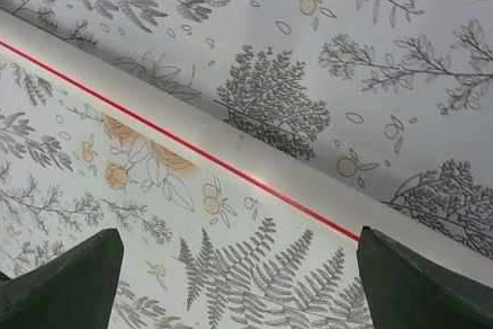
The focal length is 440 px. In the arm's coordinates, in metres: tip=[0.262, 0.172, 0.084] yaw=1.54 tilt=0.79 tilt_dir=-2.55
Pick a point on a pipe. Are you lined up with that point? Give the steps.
Pipe: pixel (224, 159)
Going straight down, the gripper lands at: (300, 199)
Error right in the image ~ -0.037 m
Error up in the image ~ 0.016 m
Image right, in the arm's axes = (cos(yaw), sin(yaw)) = (cos(1.54), sin(1.54)) = (0.031, 1.000)
Image up, in the arm's axes = (-sin(yaw), cos(yaw)) = (-1.000, 0.031)
Move = error right * image right + error up * image up = -0.037 * (0.031, 1.000) + 0.016 * (-1.000, 0.031) = (-0.017, -0.037) m
Goal = tip + move = (0.262, 0.172) + (-0.017, -0.037) = (0.245, 0.135) m
Length of the move = sqrt((-0.017)**2 + (-0.037)**2) = 0.041 m
Lined up (within 0.02 m)? 0.041 >= 0.02, so no
